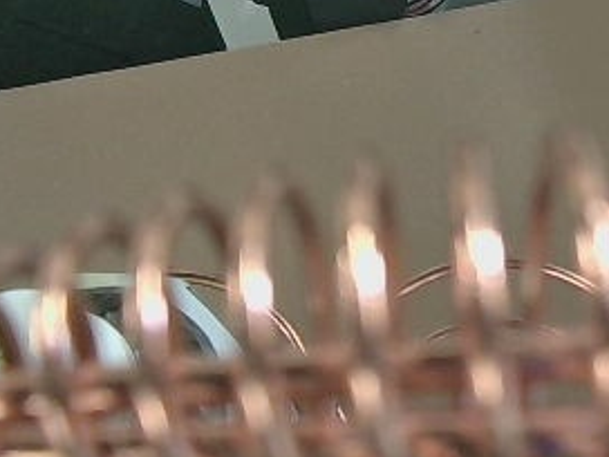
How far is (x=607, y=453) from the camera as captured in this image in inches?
4.72

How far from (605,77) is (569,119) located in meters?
0.025

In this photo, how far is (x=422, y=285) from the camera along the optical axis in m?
0.395

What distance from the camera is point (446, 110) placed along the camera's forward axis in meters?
0.423

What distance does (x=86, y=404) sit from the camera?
14.0cm

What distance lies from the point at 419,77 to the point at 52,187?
0.509ft

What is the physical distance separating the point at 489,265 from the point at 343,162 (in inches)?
11.07

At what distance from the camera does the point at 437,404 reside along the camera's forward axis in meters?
0.123

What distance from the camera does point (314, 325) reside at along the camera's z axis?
39.3 cm

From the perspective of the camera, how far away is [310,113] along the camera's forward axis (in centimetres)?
43.2

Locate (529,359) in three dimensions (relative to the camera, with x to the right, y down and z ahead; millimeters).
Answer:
(27, 16, 123)

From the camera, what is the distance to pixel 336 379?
0.421 ft

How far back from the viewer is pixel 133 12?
1.500 ft

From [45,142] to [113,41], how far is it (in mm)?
60

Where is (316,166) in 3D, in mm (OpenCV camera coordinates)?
(5, -25, 422)

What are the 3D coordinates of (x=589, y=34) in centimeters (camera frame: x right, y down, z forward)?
(11.9, -8.1, 42.2)
